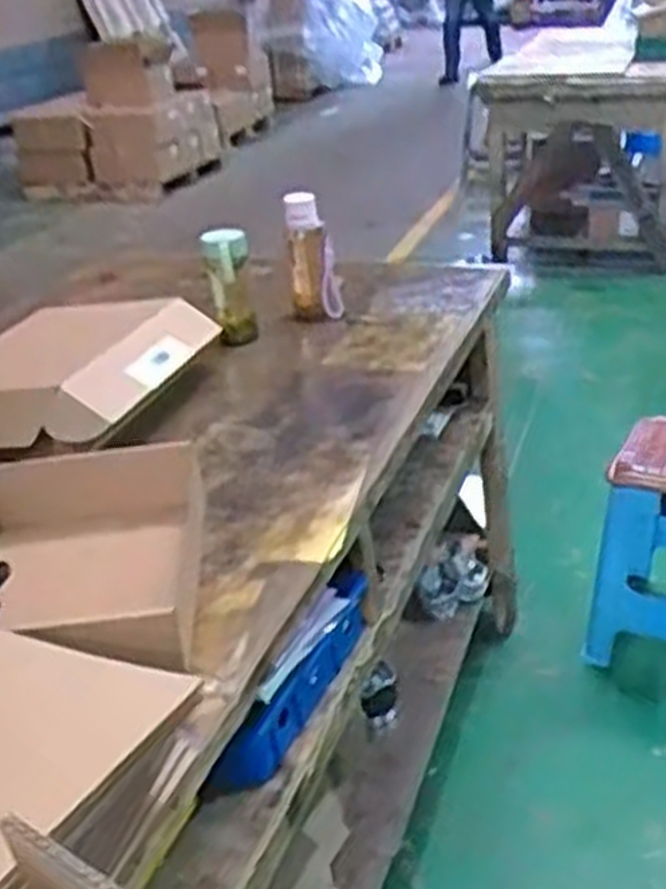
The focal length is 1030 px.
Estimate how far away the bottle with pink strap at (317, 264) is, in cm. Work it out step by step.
Edge pixels: (304, 190), (320, 320)
Real size ~ 22.5 cm
Size in pixels = sqrt((320 - 304)**2 + (320 - 190)**2) = 131 px
Distance from the camera = focal length * real size / size in pixels = 1030 * 22.5 / 131 = 176.9 cm
